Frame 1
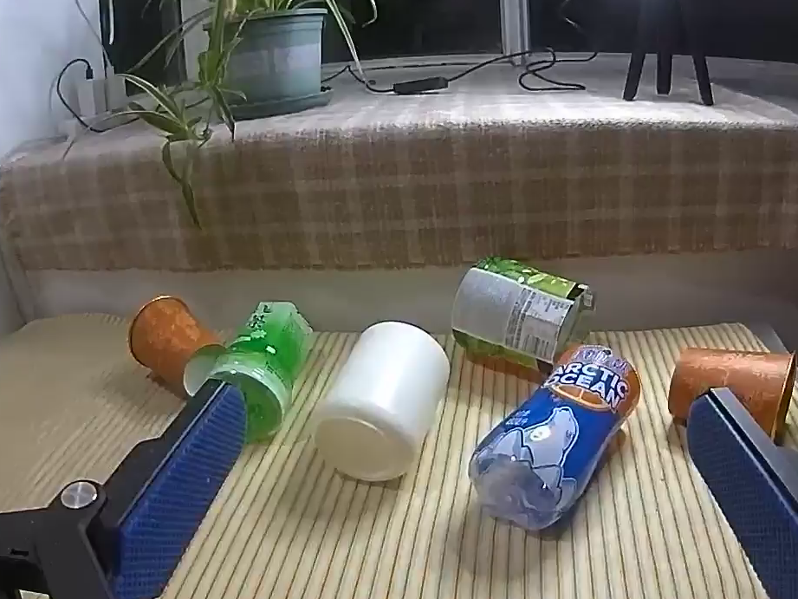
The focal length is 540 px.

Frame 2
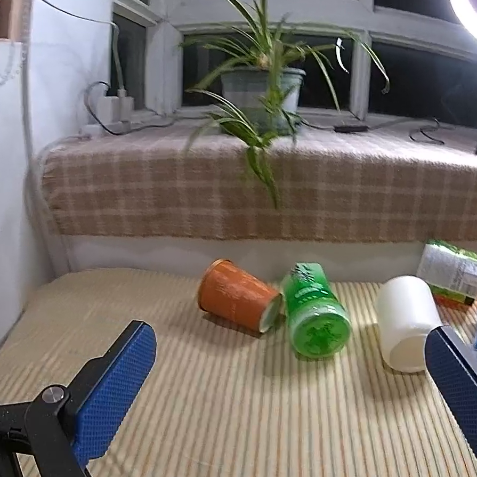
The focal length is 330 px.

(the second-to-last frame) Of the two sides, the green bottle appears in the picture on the left.
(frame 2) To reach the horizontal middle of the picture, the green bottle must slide left.
